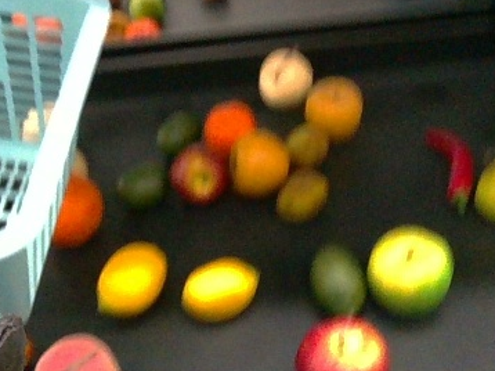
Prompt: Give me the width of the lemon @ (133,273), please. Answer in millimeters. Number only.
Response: 69

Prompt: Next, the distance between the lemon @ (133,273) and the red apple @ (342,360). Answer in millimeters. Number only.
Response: 246

